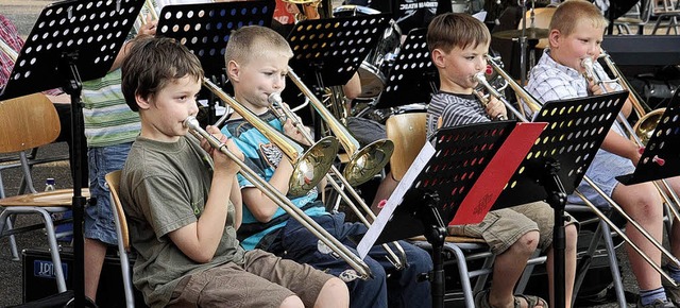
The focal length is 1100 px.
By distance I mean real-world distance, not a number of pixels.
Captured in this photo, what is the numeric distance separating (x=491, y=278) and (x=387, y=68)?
2.04 metres

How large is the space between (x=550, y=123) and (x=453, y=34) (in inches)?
39.0

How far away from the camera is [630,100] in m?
4.96

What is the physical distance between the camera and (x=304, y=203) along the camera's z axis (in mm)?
3809

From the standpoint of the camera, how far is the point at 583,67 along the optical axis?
4746 mm

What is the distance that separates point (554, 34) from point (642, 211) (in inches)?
35.7

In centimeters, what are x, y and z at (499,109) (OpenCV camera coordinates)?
(61, -17, 420)

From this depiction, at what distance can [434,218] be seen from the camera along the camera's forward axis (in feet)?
10.3

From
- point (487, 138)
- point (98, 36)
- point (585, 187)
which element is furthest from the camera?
point (585, 187)

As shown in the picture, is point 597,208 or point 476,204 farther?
point 597,208

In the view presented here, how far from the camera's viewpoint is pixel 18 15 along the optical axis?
397 inches

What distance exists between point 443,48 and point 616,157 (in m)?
0.93

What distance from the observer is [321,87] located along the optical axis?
4.59m

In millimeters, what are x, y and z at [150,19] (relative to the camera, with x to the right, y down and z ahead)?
(-769, -545, 4441)

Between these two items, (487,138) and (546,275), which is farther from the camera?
(546,275)

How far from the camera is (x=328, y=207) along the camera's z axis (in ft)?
15.7

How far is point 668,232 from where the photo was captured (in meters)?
4.82

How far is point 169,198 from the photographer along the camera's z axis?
3.17 m

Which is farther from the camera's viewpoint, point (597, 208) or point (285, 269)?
point (597, 208)

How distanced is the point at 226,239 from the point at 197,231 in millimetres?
212

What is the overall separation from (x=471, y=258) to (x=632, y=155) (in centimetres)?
86

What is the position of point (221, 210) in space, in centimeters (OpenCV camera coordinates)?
(-34, 16, 316)

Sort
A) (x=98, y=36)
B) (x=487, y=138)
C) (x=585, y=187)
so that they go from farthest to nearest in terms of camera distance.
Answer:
(x=585, y=187) → (x=98, y=36) → (x=487, y=138)
